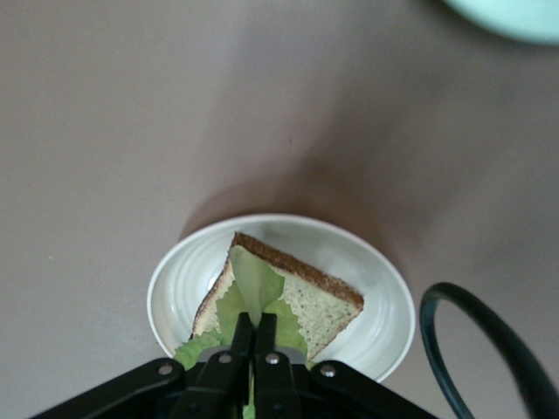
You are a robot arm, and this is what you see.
- Which one is farther, camera-wise: the spot at pixel (169, 398) or the spot at pixel (283, 123)?
- The spot at pixel (283, 123) sits farther back.
- Which one is farther, camera-wise: the spot at pixel (469, 74) or the spot at pixel (141, 147)?
- The spot at pixel (141, 147) sits farther back.
- Which one is farther, camera-wise: the spot at pixel (209, 349) or the spot at pixel (145, 139)?
- The spot at pixel (145, 139) sits farther back.
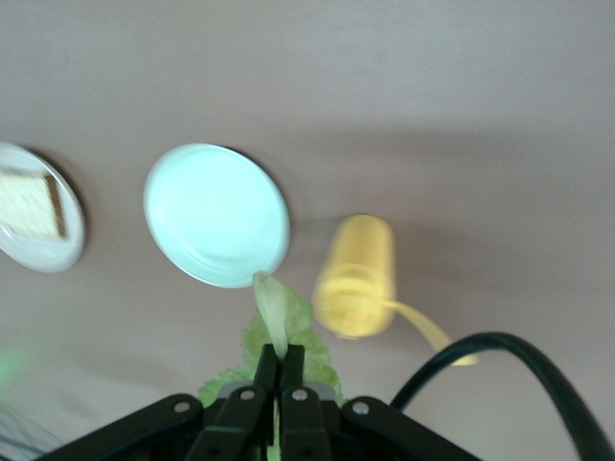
- Which one is farther, camera-wise: the spot at pixel (570, 15) or the spot at pixel (316, 391)?
- The spot at pixel (570, 15) sits farther back.
- Which one is farther, camera-wise: the spot at pixel (82, 282) or the spot at pixel (194, 422)?
- The spot at pixel (82, 282) sits farther back.
- Which one is farther, camera-wise: the spot at pixel (475, 373) or the spot at pixel (356, 44)?
- The spot at pixel (475, 373) sits farther back.
